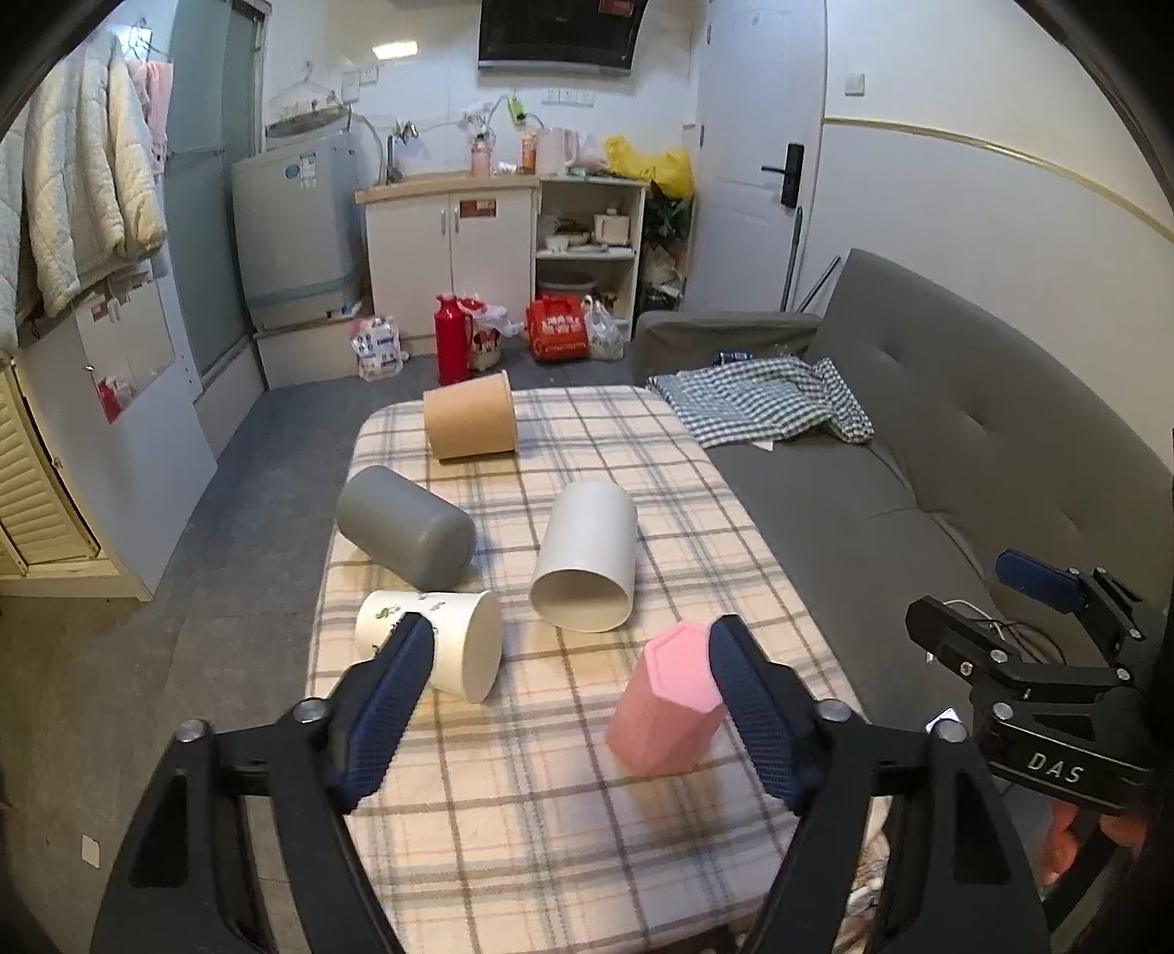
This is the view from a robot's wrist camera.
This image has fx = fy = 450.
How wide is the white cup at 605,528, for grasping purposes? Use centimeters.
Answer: 6.6cm
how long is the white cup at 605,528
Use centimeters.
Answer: 11.2cm
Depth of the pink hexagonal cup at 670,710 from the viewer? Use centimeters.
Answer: 19.1cm
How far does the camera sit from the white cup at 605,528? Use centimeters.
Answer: 31.2cm
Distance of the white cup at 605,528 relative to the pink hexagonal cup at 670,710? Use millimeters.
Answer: 146mm
